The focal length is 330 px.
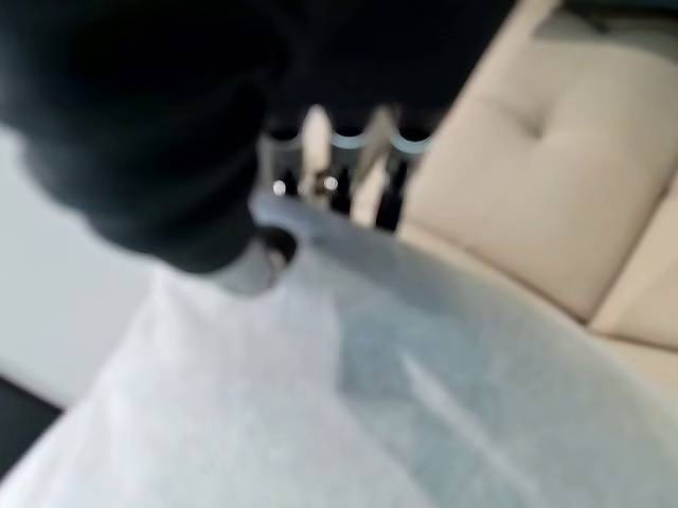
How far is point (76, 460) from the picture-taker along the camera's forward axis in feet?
0.355

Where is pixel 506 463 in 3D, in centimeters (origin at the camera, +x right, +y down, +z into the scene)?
(5.3, 5.6, 9.7)

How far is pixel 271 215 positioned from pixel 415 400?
0.088m

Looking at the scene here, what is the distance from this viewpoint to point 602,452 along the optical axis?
0.098 m

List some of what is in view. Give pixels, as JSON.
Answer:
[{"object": "grey cushion", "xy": [350, 402]}]

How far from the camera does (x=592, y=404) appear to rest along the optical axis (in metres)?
0.104

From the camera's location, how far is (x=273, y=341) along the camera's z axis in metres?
0.119

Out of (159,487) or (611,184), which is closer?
(159,487)

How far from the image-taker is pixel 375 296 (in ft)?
0.379

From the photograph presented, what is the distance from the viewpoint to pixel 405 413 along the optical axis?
10.4 cm

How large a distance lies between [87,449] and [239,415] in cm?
5.2

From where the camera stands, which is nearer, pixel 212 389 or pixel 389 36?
pixel 389 36

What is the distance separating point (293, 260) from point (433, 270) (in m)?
0.054

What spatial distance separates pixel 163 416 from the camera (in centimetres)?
11.1

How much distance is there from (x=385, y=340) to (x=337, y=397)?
0.079 ft

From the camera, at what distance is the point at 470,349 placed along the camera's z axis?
112 millimetres

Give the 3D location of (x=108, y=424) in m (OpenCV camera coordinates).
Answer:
(-0.072, 0.052, 0.113)

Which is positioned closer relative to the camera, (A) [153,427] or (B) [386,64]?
(B) [386,64]
